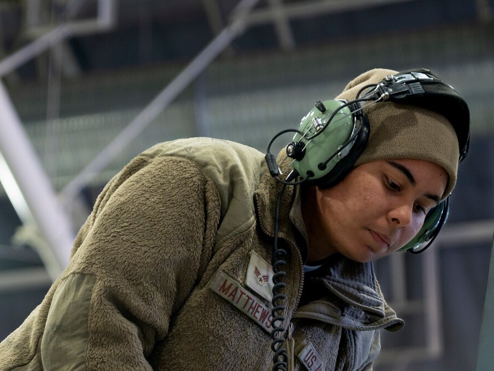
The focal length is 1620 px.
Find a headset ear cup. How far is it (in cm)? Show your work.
Location: (347, 159)
Edge pixels: (325, 187), (369, 123)
Apparent size = √((369 − 325)² + (187 − 123)²) = 78 px
Physical size ≈ 9.0 cm
Depth = focal length × physical size ÷ apparent size = 1620 × 9.0 ÷ 78 = 186.9 cm
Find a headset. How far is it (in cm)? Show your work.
Location: (351, 134)
Edge pixels: (268, 161), (468, 112)
Apparent size = √((468 − 268)² + (161 − 112)²) = 206 px
Physical size ≈ 24.0 cm
Depth = focal length × physical size ÷ apparent size = 1620 × 24.0 ÷ 206 = 188.7 cm
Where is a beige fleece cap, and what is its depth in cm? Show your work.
Location: (405, 130)
Edge pixels: (346, 86), (457, 170)
Apparent size = √((457 − 346)² + (170 − 86)²) = 139 px
Physical size ≈ 16.1 cm
Depth = focal length × physical size ÷ apparent size = 1620 × 16.1 ÷ 139 = 187.6 cm
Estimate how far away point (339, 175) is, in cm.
189.6
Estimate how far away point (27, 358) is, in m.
1.860
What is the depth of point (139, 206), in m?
1.828
